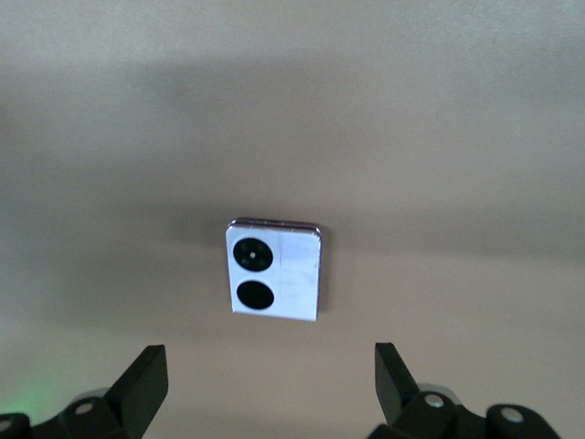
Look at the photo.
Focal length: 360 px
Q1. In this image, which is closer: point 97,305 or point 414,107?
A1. Point 414,107

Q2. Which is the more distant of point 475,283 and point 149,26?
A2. Point 475,283

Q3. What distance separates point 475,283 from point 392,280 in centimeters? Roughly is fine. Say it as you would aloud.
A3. Six centimetres

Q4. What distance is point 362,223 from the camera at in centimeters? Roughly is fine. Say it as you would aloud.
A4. Twenty-six centimetres

